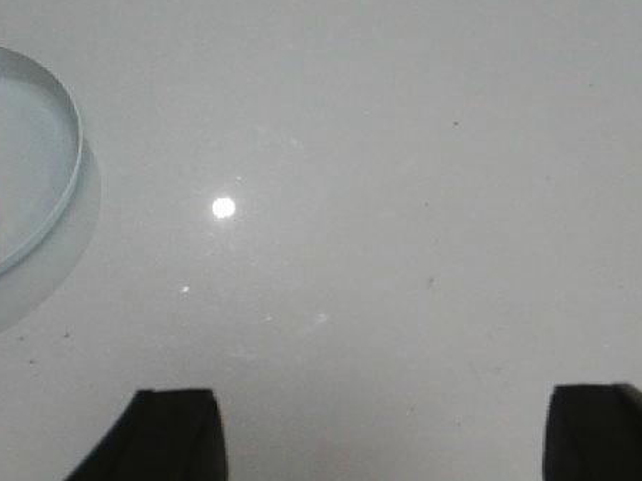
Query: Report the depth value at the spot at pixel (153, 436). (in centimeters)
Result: 9.6 centimeters.
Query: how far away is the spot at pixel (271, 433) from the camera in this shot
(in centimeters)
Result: 35.7 centimeters.
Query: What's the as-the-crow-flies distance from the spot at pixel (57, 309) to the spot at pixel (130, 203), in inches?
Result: 2.9 inches.
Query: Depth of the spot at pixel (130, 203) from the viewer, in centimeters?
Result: 42.8 centimeters.
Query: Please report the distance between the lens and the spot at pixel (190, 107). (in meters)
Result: 0.464 meters.
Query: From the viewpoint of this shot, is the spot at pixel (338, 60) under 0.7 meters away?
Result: Yes.
